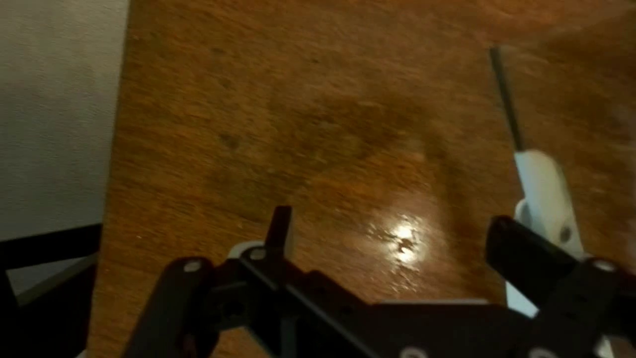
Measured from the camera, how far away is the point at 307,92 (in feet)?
0.742

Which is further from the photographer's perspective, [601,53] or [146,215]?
[146,215]

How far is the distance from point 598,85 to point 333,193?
16.9 centimetres

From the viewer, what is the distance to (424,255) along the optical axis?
240 millimetres

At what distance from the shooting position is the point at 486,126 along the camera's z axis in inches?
8.76

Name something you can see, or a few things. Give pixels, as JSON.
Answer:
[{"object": "handle", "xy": [547, 194]}]

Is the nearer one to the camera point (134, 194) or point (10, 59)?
point (134, 194)

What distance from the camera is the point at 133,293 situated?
262 millimetres

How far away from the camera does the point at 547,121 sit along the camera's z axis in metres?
0.219

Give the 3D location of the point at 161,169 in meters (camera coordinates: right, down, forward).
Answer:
(-0.107, -0.007, 0.243)

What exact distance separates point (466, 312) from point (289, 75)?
174 mm

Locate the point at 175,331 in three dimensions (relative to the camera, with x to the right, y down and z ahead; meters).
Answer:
(-0.033, 0.034, 0.083)

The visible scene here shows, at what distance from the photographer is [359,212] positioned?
238mm

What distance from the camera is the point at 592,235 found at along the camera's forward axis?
22.9 centimetres

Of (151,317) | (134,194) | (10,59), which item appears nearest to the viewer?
(151,317)

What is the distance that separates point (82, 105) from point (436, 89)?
3.610 ft

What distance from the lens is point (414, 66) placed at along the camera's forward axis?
0.718 ft
